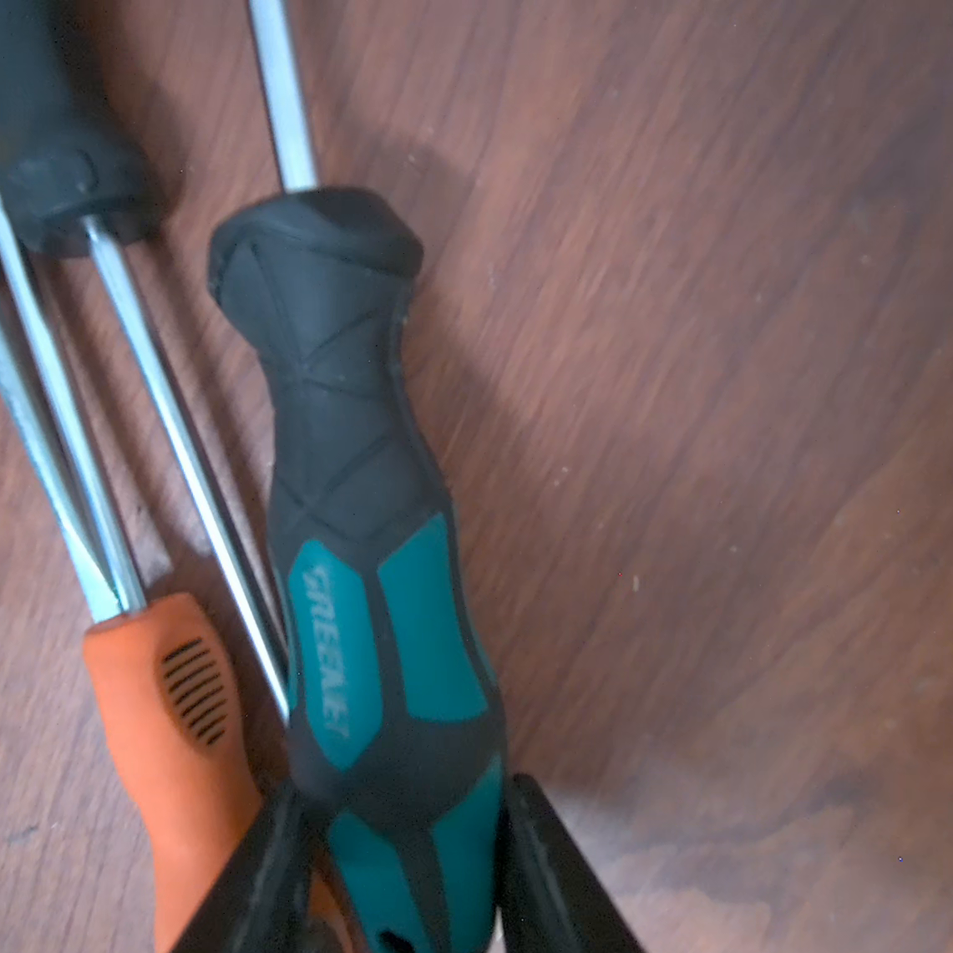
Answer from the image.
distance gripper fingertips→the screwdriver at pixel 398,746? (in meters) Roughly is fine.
~0.03 meters
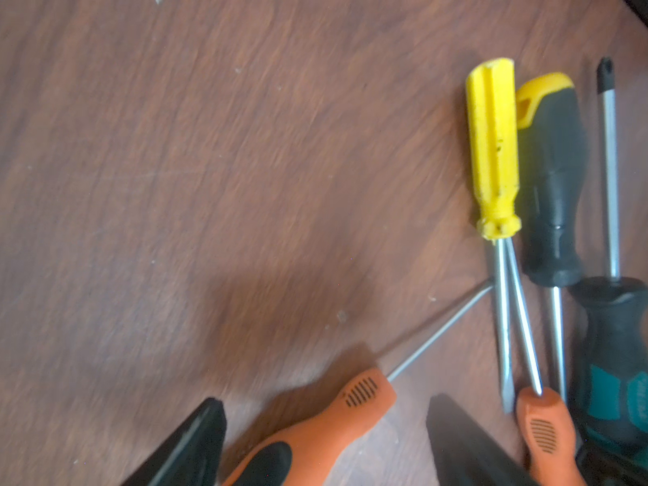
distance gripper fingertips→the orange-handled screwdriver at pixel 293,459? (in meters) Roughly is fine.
~0.03 meters
